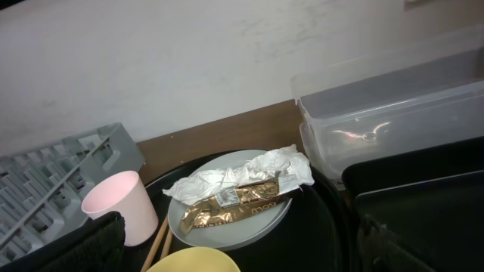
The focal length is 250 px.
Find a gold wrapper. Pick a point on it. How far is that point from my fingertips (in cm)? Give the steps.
Where the fingertips would meet: pixel (239, 225), depth ≈ 9.5 cm
Gold wrapper: pixel (239, 202), depth ≈ 30.7 cm
Forward = object depth - fingertip depth = 30.7 - 9.5 = 21.2 cm
Right of the fingertips ≈ 0.0 cm
Down from the fingertips ≈ 5.0 cm
Distance = √(forward² + right² + down²) = √(21.2² + 0.0² + 5.0²) = 21.8 cm
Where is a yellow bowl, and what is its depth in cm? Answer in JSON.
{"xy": [195, 259], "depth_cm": 23.8}
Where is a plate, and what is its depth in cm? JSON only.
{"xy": [225, 237], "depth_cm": 30.5}
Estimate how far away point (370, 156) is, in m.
0.30
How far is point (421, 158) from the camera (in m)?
0.28
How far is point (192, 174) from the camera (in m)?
0.41
